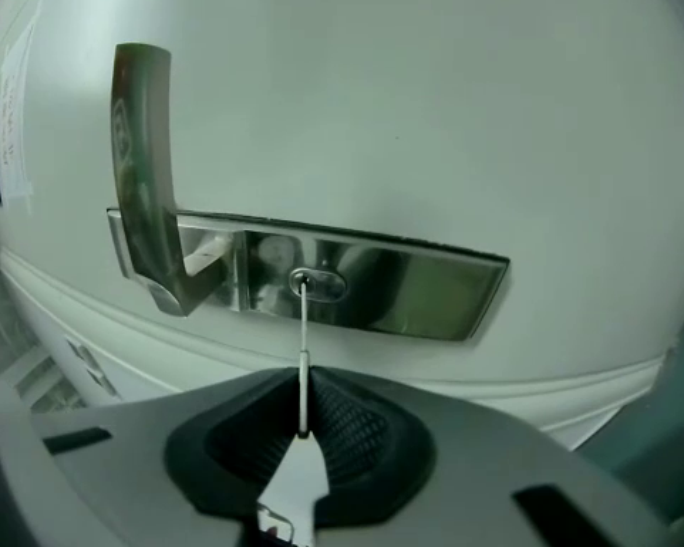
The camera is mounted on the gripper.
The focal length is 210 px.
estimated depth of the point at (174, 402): 55 mm
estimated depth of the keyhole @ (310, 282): 140 mm
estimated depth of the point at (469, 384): 203 mm
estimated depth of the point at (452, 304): 148 mm
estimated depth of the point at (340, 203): 127 mm
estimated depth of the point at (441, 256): 132 mm
